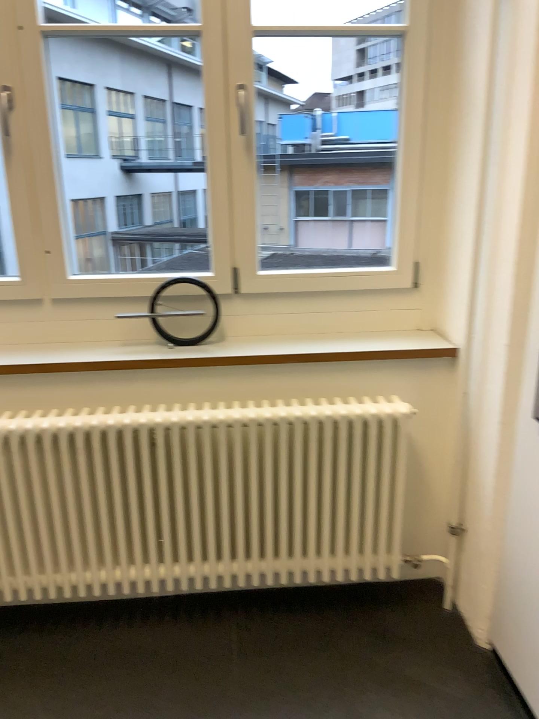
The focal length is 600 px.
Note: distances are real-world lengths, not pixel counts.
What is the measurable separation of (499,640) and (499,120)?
1.40 metres

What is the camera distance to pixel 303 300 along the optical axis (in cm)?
205

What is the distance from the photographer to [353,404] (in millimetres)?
1890

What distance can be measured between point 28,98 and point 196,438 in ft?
3.69

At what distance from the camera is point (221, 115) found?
1.84m

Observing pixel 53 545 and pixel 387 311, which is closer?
pixel 53 545

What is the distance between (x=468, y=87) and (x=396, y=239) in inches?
20.6

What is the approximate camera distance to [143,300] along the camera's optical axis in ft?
6.59

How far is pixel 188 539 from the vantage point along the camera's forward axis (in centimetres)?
189

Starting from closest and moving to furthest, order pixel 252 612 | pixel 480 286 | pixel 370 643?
pixel 480 286 < pixel 370 643 < pixel 252 612

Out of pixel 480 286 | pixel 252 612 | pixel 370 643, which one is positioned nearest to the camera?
pixel 480 286

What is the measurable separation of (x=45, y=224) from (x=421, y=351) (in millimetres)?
1241

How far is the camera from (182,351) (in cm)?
191

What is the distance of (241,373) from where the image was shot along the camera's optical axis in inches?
75.4

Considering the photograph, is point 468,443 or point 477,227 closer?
point 477,227

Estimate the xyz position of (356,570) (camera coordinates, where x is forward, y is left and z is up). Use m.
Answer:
(1.92, -0.28, -0.70)

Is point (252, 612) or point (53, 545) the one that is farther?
point (252, 612)

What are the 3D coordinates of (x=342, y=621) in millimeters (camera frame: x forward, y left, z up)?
(1956, -243, -882)

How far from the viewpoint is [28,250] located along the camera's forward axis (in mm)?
1897

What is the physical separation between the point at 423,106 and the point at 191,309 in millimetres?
989

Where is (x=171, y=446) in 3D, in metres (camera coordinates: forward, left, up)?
(1.77, 0.29, -0.28)

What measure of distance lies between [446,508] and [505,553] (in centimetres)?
32

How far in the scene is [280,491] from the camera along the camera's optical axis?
6.06 ft
